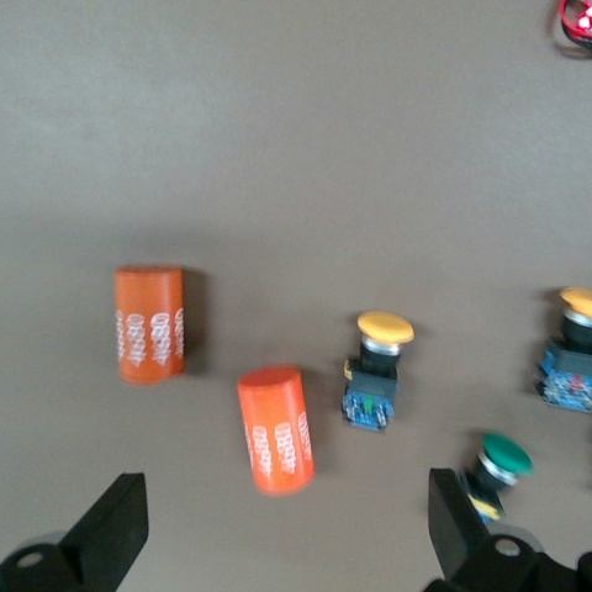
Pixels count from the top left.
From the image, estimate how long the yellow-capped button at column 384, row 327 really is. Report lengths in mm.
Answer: 38mm
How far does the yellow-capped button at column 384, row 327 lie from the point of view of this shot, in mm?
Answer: 326mm
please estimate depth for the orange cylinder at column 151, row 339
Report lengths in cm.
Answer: 33.3cm
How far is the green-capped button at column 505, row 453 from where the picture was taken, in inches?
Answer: 13.2in
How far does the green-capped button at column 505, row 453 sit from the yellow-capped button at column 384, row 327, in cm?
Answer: 12.6cm
